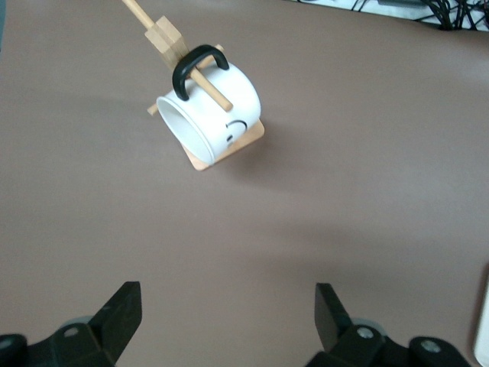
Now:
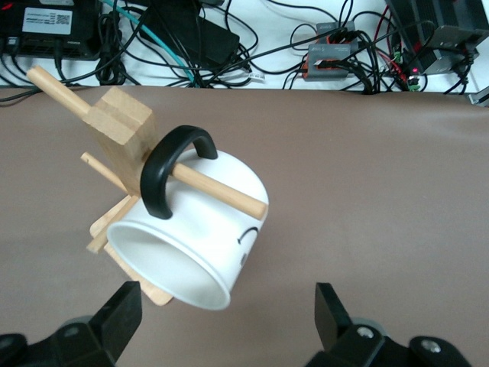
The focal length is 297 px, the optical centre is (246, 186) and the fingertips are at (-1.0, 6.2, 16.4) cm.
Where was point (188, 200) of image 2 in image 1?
[200, 93]
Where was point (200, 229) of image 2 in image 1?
[202, 111]
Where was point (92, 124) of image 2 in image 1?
[149, 38]
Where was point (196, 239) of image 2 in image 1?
[199, 117]
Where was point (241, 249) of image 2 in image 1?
[228, 131]
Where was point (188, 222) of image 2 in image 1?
[196, 106]
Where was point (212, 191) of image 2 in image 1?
[207, 90]
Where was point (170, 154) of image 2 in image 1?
[189, 63]
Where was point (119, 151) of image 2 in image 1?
[162, 56]
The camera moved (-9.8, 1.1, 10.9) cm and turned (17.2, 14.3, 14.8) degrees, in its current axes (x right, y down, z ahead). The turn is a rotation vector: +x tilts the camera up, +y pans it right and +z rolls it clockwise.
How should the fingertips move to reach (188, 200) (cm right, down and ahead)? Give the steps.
Match in image 1: (200, 93)
Lens distortion: small
Without the rotation = (200, 93) rotated by (-17.2, -14.3, -14.8) degrees = (111, 206)
Parallax in x = 111 − 188 = -77 px
Pixels from centre = 111 − 246 = -135 px
Depth = (focal length × move right − pixels from centre × move ahead) / parallax = (297 × (-9.8) − (-135) × 10.9) / (-77) = (-2910.6 − (-1471.5)) / (-77) = -1439.1 / (-77) = 18.7 cm
Right of the camera = (x − centre x) × depth / focal length = (188 − 246) × 18.7 / 297 = -3.7 cm
Down from the camera = (y − centre y) × depth / focal length = (200 − 186) × 18.7 / 297 = 0.9 cm
From the fingertips = (right, down, depth) − fingertips = (-3.7, 0.9, 18.7) − (-1.0, 6.2, 16.4) = (-2.7, -5.3, 2.3) cm
Between the fingers? no
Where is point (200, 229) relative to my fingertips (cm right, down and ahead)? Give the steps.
Match in image 1: (202, 111)
Lens distortion: small
Without the rotation = (202, 111) rotated by (-17.2, -14.3, -14.8) degrees = (117, 223)
Parallax in x = 117 − 200 = -83 px
Pixels from centre = 117 − 246 = -129 px
Depth = (focal length × move right − pixels from centre × move ahead) / parallax = (297 × (-9.8) − (-129) × 10.9) / (-83) = (-2910.6 − (-1406.1)) / (-83) = -1504.5 / (-83) = 18.1 cm
Right of the camera = (x − centre x) × depth / focal length = (200 − 246) × 18.1 / 297 = -2.8 cm
Down from the camera = (y − centre y) × depth / focal length = (229 − 186) × 18.1 / 297 = 2.6 cm
From the fingertips = (right, down, depth) − fingertips = (-2.8, 2.6, 18.1) − (-1.0, 6.2, 16.4) = (-1.8, -3.6, 1.7) cm
Between the fingers? no
